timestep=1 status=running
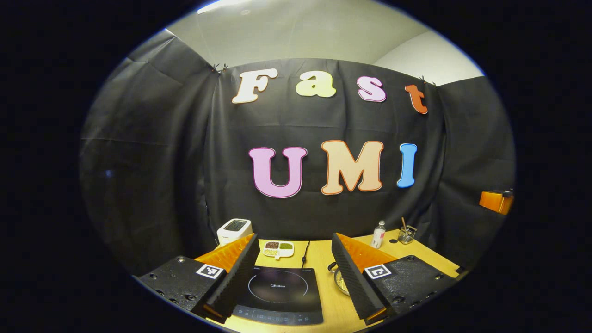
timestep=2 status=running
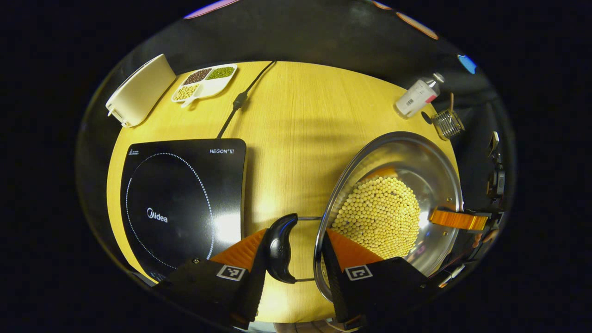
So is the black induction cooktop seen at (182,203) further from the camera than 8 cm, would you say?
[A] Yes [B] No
A
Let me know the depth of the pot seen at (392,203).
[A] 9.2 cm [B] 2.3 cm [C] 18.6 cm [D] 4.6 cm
C
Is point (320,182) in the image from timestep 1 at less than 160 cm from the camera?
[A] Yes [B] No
A
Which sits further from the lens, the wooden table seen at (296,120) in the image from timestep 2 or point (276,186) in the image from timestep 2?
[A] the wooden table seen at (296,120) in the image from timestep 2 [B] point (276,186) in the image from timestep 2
A
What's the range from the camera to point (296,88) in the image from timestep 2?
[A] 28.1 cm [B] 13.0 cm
A
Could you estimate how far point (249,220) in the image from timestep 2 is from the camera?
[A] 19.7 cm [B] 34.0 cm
A
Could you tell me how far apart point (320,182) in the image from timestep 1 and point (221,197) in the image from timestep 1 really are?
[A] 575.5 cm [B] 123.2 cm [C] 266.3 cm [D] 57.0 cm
D
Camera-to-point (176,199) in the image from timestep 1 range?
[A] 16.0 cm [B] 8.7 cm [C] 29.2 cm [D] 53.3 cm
D
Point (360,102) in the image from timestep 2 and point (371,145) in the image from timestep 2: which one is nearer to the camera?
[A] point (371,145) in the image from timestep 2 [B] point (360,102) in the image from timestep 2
A
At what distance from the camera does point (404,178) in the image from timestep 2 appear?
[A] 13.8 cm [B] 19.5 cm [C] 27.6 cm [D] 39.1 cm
B
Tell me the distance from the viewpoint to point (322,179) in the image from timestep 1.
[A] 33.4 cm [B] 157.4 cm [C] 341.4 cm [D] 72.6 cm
D
